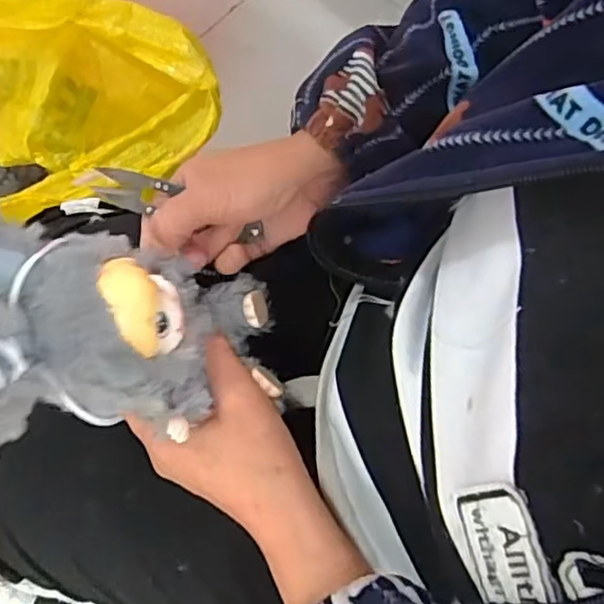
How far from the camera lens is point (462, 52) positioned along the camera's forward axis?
13.31 inches

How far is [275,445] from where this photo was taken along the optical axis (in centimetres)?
32.1

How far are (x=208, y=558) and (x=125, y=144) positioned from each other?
0.374m

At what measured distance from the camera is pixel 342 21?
0.970 metres

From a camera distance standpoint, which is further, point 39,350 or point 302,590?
point 302,590

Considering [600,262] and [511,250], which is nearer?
[600,262]

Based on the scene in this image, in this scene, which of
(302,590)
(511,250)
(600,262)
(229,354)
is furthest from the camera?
(229,354)

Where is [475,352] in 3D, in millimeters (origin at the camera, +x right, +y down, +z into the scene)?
(63, 17, 261)

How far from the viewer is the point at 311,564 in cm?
30.7

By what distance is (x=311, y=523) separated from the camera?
0.313 metres

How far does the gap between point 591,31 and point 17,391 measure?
26.1 cm

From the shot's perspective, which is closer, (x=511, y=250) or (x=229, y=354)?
(x=511, y=250)

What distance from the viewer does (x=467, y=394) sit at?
0.852 feet

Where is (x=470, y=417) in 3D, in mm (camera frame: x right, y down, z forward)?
(59, 40, 254)

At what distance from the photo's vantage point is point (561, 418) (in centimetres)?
21.8

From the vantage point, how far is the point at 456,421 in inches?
10.30

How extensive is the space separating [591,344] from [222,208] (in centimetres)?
18.8

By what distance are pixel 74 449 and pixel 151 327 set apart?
4.31 inches

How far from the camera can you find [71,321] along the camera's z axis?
262mm

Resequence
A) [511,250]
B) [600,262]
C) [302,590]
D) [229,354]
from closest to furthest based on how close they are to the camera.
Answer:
[600,262]
[511,250]
[302,590]
[229,354]

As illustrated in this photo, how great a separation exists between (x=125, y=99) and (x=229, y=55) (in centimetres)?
36.9

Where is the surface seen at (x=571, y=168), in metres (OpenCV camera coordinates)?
(0.081, -0.043, 0.208)

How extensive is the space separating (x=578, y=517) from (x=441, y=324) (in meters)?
0.098
